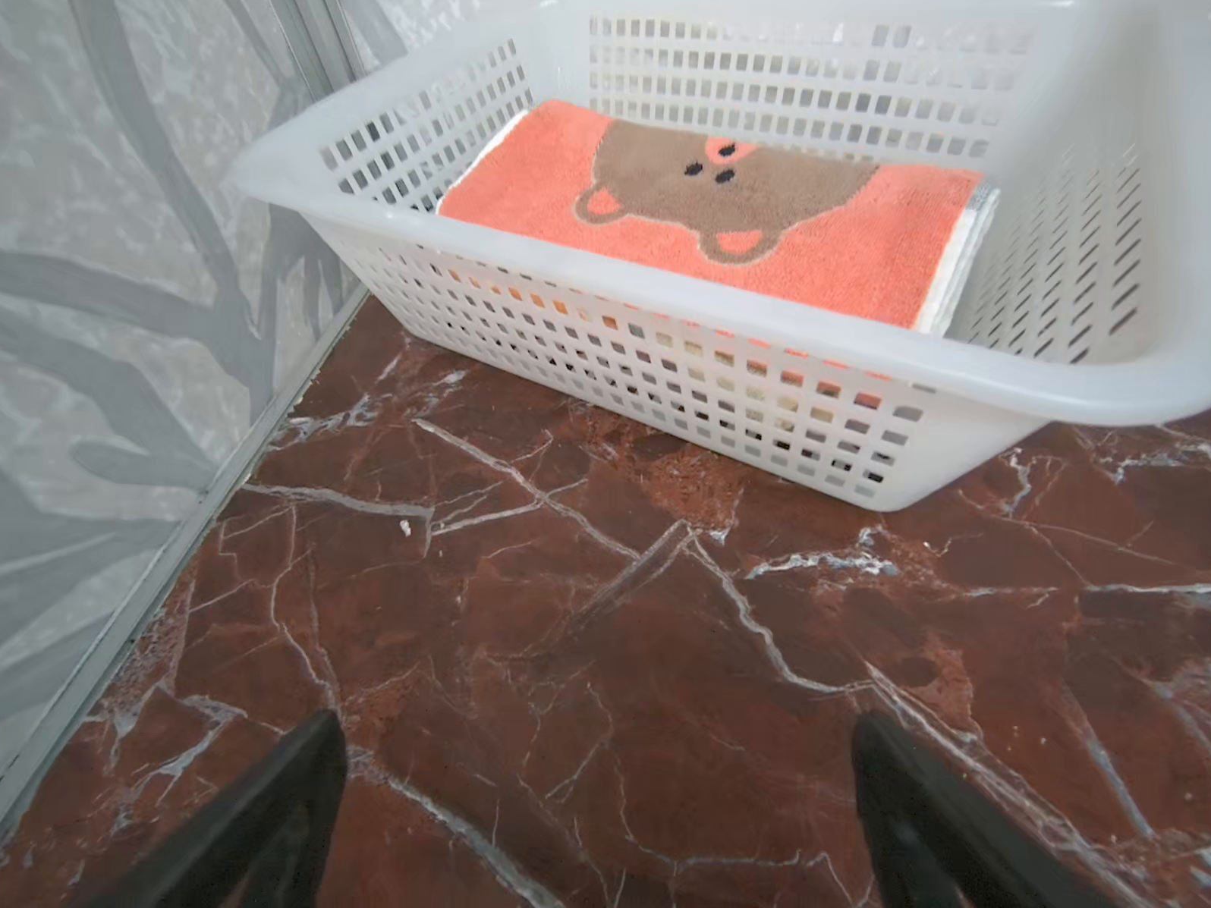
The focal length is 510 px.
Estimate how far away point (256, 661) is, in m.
0.201
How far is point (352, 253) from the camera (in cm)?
24.4
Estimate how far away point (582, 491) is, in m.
0.231
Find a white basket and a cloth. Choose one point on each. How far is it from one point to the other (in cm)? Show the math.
White basket: pixel (1074, 97), depth ≈ 23.5 cm
Cloth: pixel (856, 239), depth ≈ 22.7 cm
Offset across the image ≈ 12.2 cm
Depth offset = 23.5 − 22.7 = 0.8 cm
Straight-line distance = √(offset across the image² + depth offset²) = √(12.2² + 0.8²) = 12.2 cm
